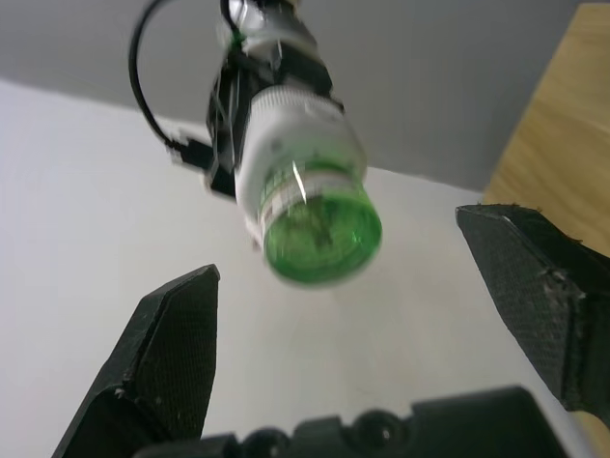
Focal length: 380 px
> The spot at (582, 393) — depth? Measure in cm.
6.9 cm
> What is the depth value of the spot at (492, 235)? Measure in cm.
8.7 cm
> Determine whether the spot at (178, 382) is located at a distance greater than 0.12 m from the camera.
no
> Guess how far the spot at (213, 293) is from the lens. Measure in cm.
10.5 cm
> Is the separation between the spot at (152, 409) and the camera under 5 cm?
no
